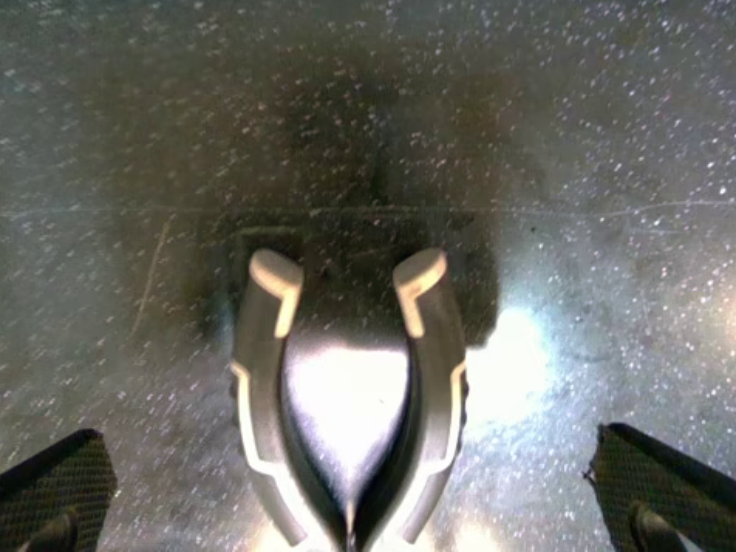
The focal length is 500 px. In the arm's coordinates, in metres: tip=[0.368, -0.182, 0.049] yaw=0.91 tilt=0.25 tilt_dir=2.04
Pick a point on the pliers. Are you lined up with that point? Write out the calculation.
Pliers: pixel (387, 520)
Where the gripper would land: (335, 377)
Offset right in the picture ≈ 0.012 m
Offset up in the picture ≈ -0.034 m
Picture right, in the arm's axes = (cos(yaw), sin(yaw)) = (cos(0.91), sin(0.91)) = (0.614, 0.790)
Picture up, in the arm's axes = (-sin(yaw), cos(yaw)) = (-0.790, 0.614)
Move = offset right × picture right + offset up × picture up = 0.012 × (0.614, 0.790) + (-0.034) × (-0.790, 0.614) = (0.034, -0.011) m
Target = tip + move = (0.368, -0.182) + (0.034, -0.011) = (0.402, -0.193) m
Distance to move = √(0.034² + (-0.011)²) = 0.036 m
Lined up (within 0.02 m)? 0.036 ≥ 0.02, so no
